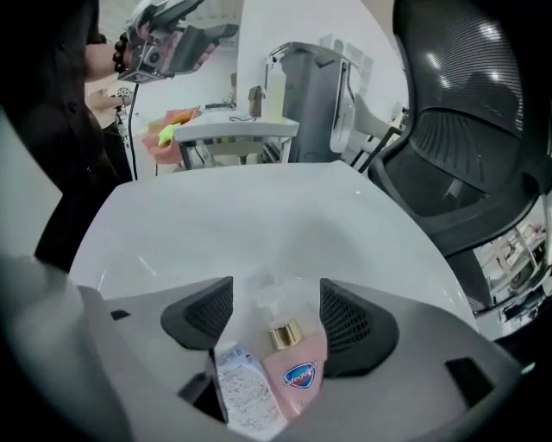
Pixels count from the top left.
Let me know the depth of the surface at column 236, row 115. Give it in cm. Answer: 77.7 cm
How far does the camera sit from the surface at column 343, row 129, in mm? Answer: 907 mm
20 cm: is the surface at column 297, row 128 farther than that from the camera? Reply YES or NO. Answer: YES
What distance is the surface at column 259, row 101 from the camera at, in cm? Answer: 63.5 cm
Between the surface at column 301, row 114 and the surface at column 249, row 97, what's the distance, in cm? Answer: 37.3 cm
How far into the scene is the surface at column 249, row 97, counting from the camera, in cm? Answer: 66.7 cm
